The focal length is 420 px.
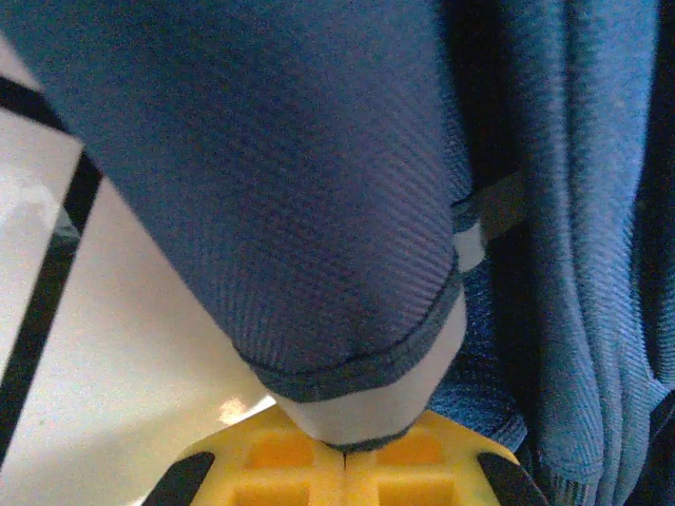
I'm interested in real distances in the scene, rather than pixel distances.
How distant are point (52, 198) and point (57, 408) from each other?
0.108ft

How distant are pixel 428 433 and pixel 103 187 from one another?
0.214 feet

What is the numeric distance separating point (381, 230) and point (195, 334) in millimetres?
47

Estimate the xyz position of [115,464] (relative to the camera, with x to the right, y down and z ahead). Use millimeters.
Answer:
(-39, 37, 74)

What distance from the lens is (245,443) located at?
6.8 cm

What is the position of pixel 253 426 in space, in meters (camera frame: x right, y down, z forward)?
(-0.014, 0.030, 0.072)

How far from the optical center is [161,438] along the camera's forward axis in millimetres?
80

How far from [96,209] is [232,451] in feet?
0.139

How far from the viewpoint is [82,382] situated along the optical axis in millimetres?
66

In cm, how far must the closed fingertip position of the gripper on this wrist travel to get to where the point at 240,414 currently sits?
2.3

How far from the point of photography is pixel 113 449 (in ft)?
0.239

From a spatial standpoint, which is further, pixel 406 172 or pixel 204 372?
pixel 204 372

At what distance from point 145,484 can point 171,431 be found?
0.036ft

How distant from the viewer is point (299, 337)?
0.177 feet

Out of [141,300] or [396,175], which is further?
[141,300]

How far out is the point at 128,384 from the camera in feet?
0.236

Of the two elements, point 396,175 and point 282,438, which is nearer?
point 396,175

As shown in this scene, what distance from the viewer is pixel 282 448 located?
0.072m

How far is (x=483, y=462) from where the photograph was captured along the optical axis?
2.41 inches

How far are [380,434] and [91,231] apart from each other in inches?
2.05

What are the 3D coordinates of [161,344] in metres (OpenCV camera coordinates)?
(-0.031, 0.016, 0.075)

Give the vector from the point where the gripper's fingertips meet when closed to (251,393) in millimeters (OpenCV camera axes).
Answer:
(-20, -3, 1)

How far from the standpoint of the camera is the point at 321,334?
2.13 inches
